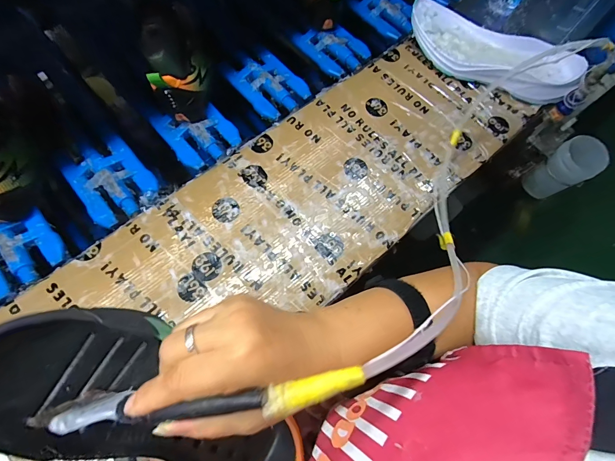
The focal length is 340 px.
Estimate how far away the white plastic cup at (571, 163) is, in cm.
64.0
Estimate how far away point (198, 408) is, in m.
0.182
